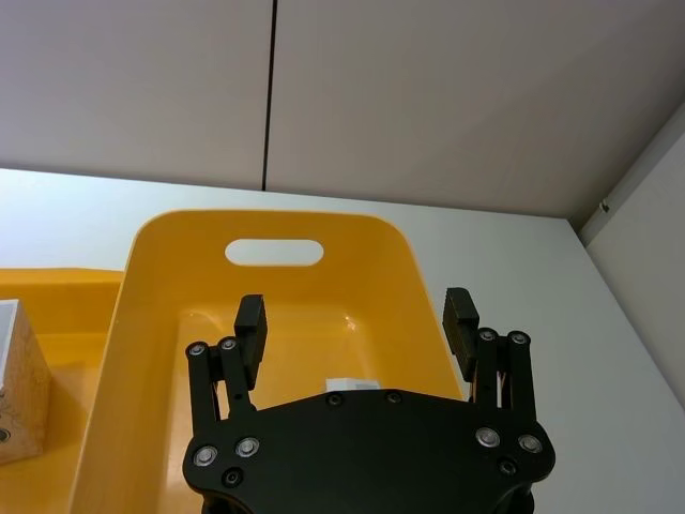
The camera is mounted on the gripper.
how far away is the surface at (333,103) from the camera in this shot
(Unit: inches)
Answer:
Close to 17.2 in.
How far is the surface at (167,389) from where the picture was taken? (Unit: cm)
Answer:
Close to 31.8 cm.
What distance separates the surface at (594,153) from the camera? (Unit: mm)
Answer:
It's roughly 527 mm from the lens.
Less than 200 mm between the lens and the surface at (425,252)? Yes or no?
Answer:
No.
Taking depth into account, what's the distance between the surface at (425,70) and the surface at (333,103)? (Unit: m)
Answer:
Just about 0.098 m.
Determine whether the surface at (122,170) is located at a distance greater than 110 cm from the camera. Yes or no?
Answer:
No.
